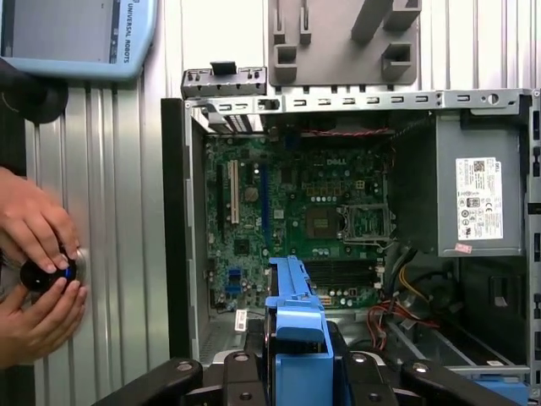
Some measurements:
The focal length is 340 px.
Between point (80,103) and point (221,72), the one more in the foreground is point (221,72).
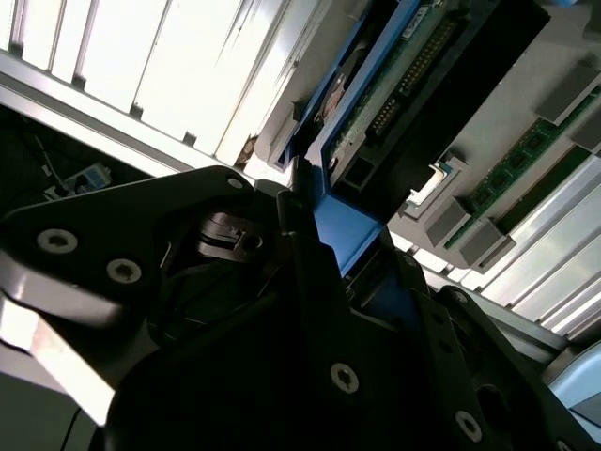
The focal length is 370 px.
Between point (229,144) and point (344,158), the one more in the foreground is point (344,158).
